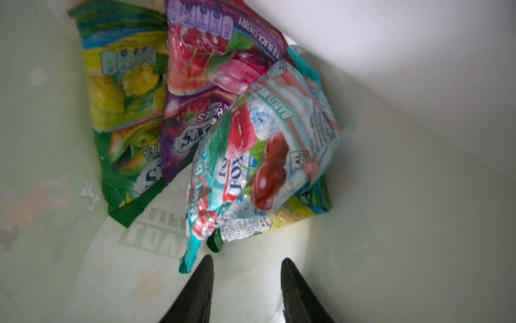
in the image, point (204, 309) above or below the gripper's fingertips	Below
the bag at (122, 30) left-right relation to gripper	Left
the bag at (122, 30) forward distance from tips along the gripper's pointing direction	2.5in
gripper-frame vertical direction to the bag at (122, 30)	Up
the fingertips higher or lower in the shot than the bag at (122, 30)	Lower
